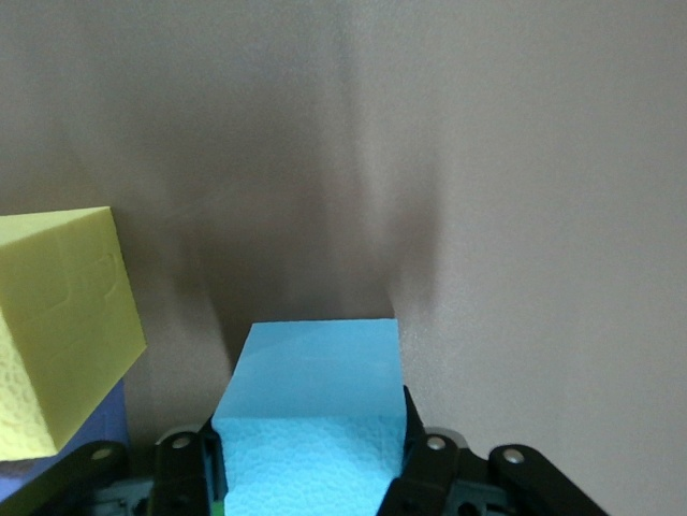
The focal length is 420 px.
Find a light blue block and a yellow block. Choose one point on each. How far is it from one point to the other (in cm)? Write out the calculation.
Light blue block: at (308, 421), depth ≈ 12.4 cm
Yellow block: at (72, 339), depth ≈ 12.6 cm
Gap in the image plane ≈ 7.6 cm
Depth gap = 12.6 - 12.4 = 0.2 cm
Straight-line distance = √(gap in the image plane² + depth gap²) = √(7.6² + 0.2²) = 7.6 cm
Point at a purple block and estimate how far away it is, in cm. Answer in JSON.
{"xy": [105, 425], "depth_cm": 16.2}
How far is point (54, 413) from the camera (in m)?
0.11
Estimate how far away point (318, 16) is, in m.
0.14
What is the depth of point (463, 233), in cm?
16.0
